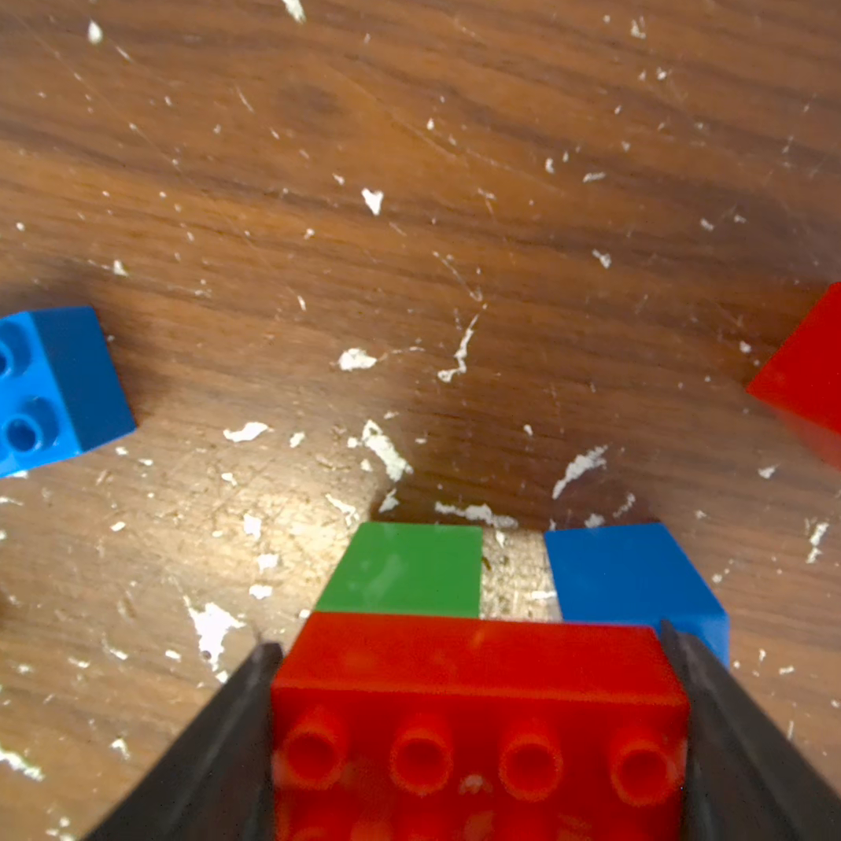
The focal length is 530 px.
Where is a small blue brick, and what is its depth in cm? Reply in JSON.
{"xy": [625, 573], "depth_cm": 11.7}
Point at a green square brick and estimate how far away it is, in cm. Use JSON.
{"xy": [411, 567], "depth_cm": 11.3}
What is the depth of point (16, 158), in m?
0.127
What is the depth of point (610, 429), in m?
0.134
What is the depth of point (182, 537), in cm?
14.2
